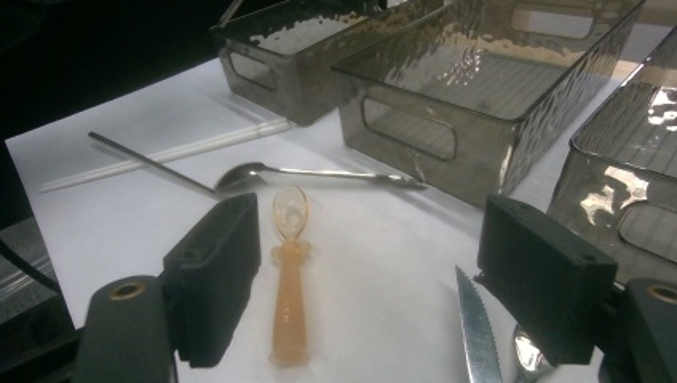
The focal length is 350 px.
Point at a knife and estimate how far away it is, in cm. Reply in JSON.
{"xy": [478, 334], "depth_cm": 17.2}
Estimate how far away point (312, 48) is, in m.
0.32
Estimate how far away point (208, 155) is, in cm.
34.5
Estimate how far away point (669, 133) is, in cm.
28.5
